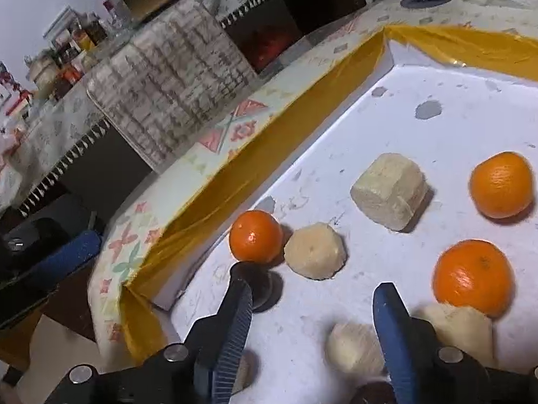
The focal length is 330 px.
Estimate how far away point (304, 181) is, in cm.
24.2
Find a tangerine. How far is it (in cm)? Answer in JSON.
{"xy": [472, 273], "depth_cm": 11.8}
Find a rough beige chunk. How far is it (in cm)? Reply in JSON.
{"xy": [389, 193], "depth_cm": 16.4}
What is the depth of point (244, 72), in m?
0.89
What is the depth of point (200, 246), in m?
0.23
